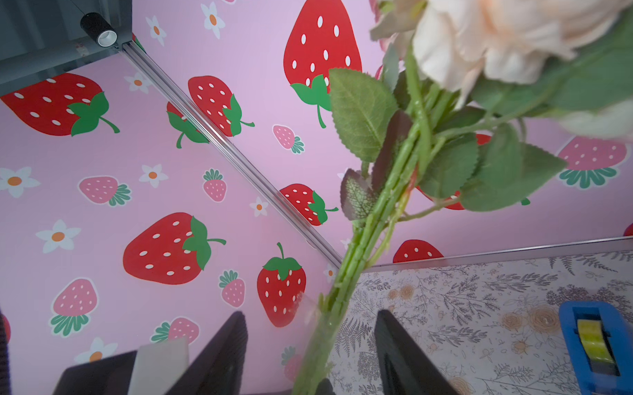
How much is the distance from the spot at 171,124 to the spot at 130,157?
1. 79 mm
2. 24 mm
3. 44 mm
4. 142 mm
4
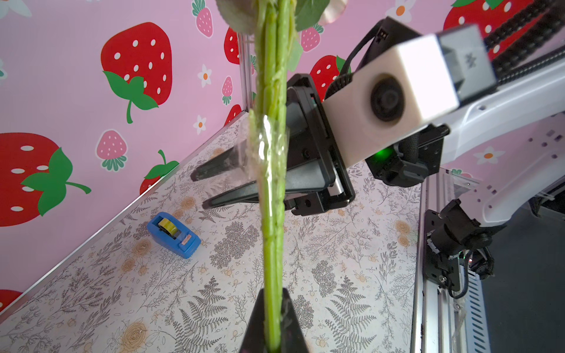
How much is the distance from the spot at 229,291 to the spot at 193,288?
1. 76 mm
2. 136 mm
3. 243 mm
1
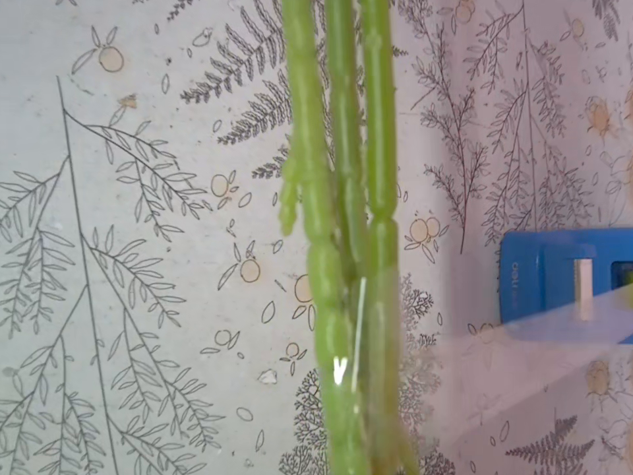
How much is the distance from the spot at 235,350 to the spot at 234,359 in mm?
3 mm
